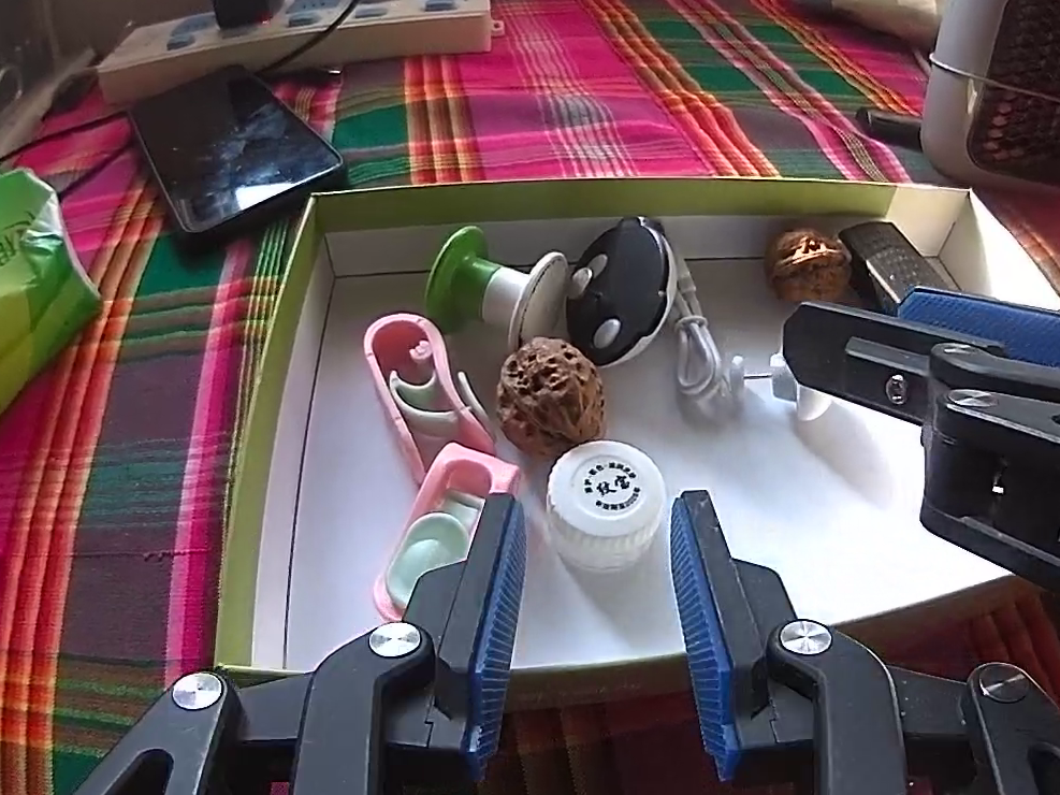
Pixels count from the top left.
Is the width of the rough brown walnut at (551, 386) above 40 mm? (yes/no)
No.
Tell me the distance from the camera to the pink clip at (462, 478). Give it in mm.
About 148 mm from the camera.
Along the viewing direction, how far away is the white ribbed cap, in mm?
148 mm.
